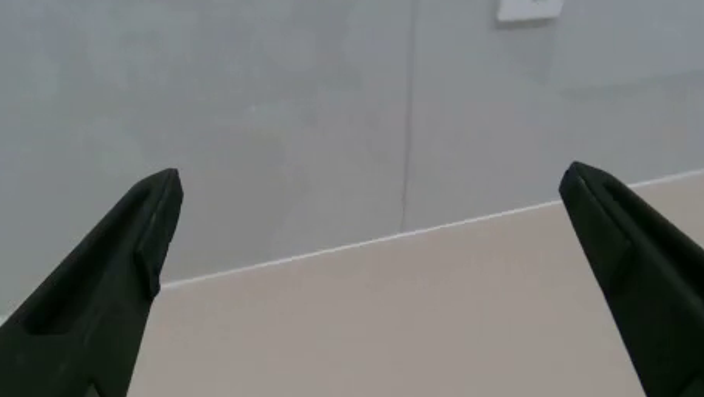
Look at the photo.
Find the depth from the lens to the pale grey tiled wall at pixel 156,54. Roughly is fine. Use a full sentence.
From the viewpoint of this photo, the pale grey tiled wall at pixel 156,54 is 19 inches away.
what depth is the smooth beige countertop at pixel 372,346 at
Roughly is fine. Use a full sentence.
Measured from the camera, the smooth beige countertop at pixel 372,346 is 21 inches away.
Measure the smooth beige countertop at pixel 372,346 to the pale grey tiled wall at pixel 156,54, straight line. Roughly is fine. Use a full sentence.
The 3D distance between the smooth beige countertop at pixel 372,346 and the pale grey tiled wall at pixel 156,54 comes to 14 inches.
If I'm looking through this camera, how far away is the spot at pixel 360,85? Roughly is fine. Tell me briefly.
The depth of the spot at pixel 360,85 is 23 inches.
